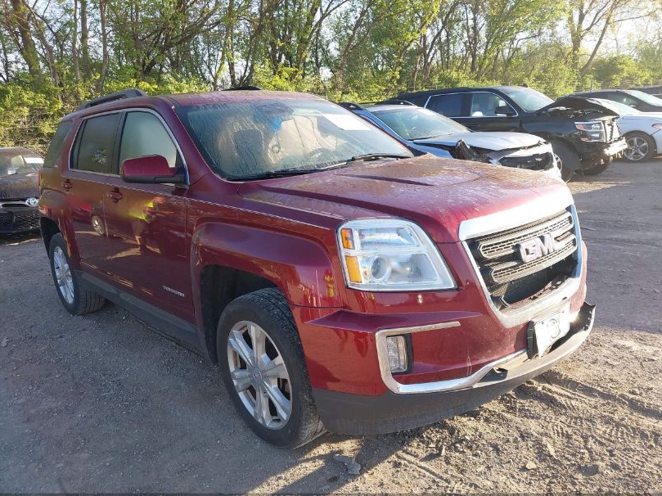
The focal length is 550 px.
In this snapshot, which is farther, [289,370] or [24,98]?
[24,98]

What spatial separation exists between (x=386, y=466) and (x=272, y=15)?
694 inches

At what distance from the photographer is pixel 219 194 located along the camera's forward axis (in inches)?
116

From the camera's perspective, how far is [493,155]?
718cm

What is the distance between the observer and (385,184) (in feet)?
9.29

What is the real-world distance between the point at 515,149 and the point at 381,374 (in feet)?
19.2

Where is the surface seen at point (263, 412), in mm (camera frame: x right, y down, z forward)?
(-355, 857, 2870)

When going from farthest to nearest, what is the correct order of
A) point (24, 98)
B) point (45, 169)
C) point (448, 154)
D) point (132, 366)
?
point (24, 98), point (448, 154), point (45, 169), point (132, 366)

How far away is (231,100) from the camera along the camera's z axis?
3.74 m

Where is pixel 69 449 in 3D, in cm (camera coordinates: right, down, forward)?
(-144, 111, 301)

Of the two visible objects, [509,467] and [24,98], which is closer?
[509,467]

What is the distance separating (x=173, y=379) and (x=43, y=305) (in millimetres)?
2585

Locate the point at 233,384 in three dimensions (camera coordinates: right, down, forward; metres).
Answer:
(-0.54, 0.75, 3.02)

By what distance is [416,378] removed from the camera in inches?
91.0

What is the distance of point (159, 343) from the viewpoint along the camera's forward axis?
4.39m

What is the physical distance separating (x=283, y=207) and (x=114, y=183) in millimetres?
1843

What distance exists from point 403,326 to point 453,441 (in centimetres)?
93

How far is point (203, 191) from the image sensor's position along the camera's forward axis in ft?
10.0

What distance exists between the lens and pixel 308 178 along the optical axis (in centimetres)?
303

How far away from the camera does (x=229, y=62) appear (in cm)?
1734

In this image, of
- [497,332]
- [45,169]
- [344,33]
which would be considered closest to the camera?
[497,332]

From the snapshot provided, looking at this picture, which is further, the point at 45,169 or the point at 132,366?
the point at 45,169

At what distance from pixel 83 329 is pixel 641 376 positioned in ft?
14.1
